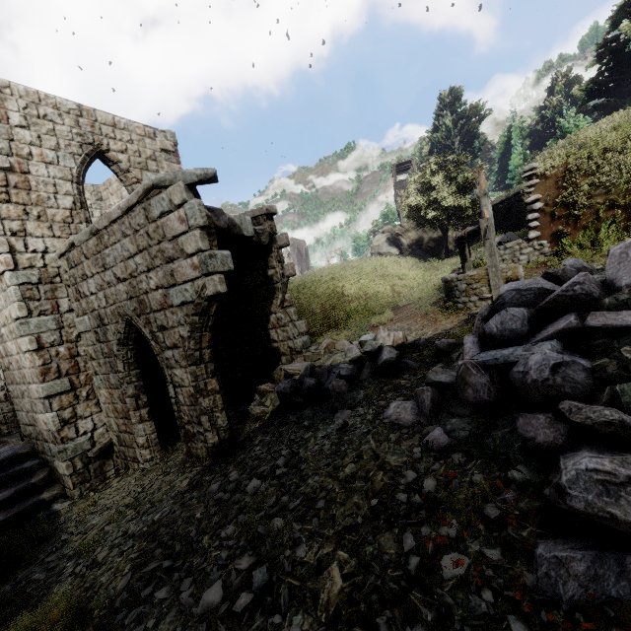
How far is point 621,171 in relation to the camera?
8.46m

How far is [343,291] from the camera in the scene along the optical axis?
15.5 metres

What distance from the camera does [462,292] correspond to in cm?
841

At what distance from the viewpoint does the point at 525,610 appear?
2141 millimetres

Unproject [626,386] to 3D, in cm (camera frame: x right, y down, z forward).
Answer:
(297, 68, 301)

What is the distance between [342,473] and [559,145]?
11.5m

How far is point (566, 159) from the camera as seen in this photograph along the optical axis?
9.40 m

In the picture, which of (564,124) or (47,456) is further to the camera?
(564,124)

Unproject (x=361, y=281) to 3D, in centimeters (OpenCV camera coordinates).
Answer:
(228, -169, 1569)

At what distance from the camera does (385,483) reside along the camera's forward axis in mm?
3758

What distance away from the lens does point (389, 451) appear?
14.0 feet

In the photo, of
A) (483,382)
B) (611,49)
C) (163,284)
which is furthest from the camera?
(611,49)

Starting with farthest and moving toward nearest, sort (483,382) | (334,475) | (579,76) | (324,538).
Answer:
(579,76) → (334,475) → (483,382) → (324,538)

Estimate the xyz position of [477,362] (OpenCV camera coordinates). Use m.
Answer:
(2.17, 0.63, 4.22)

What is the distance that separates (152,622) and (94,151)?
11.7 meters

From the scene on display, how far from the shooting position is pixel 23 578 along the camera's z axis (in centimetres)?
519

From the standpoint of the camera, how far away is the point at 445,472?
3492 millimetres

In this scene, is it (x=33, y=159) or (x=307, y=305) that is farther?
(x=307, y=305)

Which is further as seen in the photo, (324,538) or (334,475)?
(334,475)

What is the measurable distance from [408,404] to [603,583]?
290 cm

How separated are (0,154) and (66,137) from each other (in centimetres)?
183

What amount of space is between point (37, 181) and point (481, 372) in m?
11.4

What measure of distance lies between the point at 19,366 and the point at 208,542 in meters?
8.27
